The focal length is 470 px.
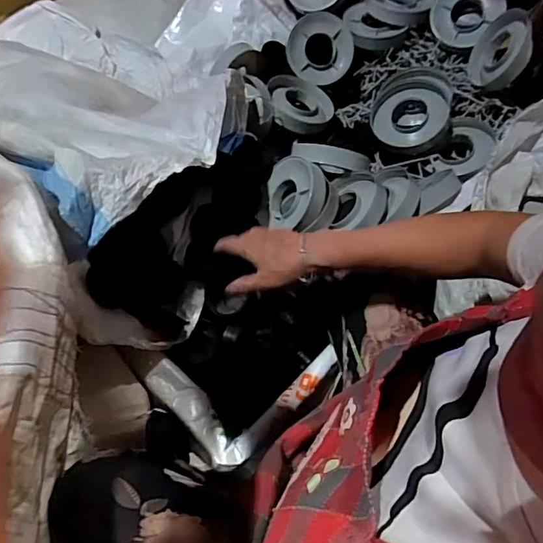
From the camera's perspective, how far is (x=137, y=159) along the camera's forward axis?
61.7 centimetres

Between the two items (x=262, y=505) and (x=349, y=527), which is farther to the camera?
(x=262, y=505)

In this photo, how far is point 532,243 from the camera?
391 mm

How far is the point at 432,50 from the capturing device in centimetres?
110.7

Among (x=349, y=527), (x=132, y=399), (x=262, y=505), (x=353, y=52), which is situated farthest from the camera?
(x=353, y=52)

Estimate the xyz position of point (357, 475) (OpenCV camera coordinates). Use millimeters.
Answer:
(55, 130, 304)

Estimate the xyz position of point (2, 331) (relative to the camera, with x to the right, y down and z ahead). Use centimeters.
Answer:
(-21.9, 4.8, 39.1)

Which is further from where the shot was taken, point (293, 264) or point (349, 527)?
point (293, 264)

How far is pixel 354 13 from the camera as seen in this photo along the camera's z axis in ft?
3.726

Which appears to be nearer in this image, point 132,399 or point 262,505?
point 262,505

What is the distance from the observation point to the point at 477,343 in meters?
0.316

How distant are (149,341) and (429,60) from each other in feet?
2.986

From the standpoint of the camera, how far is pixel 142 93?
3.464 ft

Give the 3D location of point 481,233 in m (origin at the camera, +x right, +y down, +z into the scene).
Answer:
(0.215, -0.039, 0.481)

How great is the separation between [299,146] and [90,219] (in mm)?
448

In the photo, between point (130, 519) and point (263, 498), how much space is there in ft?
0.423

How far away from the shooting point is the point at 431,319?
2.144 ft

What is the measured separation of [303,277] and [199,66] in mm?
872

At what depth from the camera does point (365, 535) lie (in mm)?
238

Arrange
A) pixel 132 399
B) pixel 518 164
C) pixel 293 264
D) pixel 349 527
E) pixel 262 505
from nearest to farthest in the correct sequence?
pixel 349 527 < pixel 262 505 < pixel 293 264 < pixel 132 399 < pixel 518 164

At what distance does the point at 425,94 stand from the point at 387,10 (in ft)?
0.933

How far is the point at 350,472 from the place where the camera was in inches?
12.22

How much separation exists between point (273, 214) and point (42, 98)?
0.441 meters
